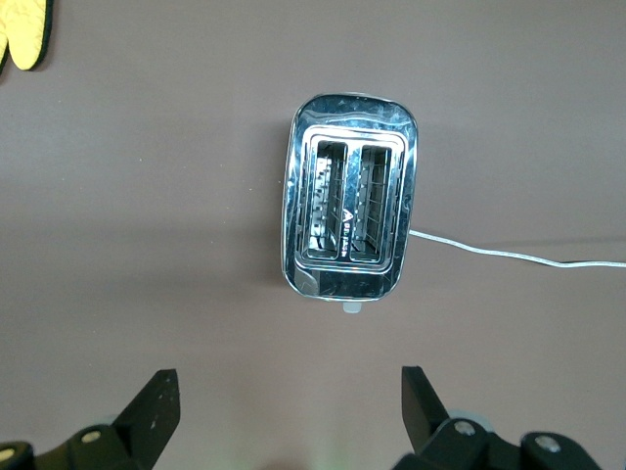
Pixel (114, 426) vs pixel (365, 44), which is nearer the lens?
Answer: Pixel (114, 426)
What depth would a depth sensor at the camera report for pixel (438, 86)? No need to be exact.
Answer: 61 cm
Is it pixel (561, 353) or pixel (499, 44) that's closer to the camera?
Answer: Pixel (499, 44)
